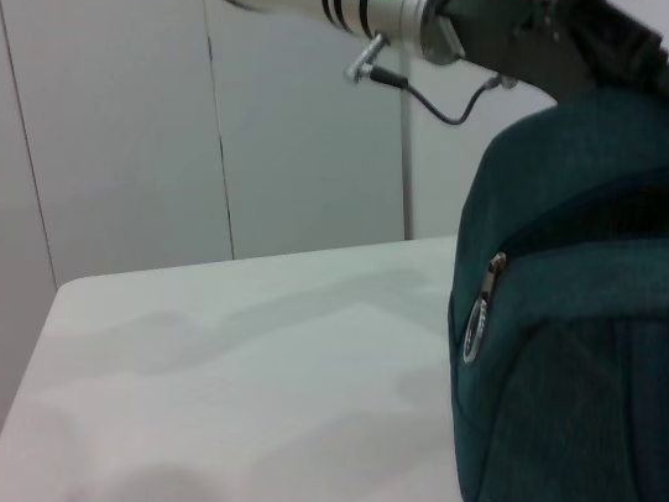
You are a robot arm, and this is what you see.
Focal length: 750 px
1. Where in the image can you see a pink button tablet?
can't see any pink button tablet
